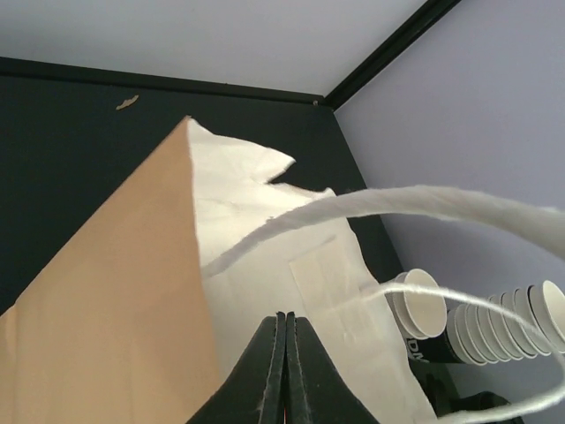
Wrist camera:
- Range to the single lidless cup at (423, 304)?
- From the viewpoint of this photo, the single lidless cup at (423, 304) is 45.1 cm away.
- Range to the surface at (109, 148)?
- From the viewpoint of this photo, the surface at (109, 148) is 41.5 cm away.
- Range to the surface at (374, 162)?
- From the viewpoint of this photo, the surface at (374, 162) is 74.3 cm away.
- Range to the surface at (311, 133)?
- From the viewpoint of this photo, the surface at (311, 133) is 65.8 cm away.
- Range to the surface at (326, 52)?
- From the viewpoint of this photo, the surface at (326, 52) is 62.4 cm away.
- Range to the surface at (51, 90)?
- From the viewpoint of this photo, the surface at (51, 90) is 40.1 cm away.
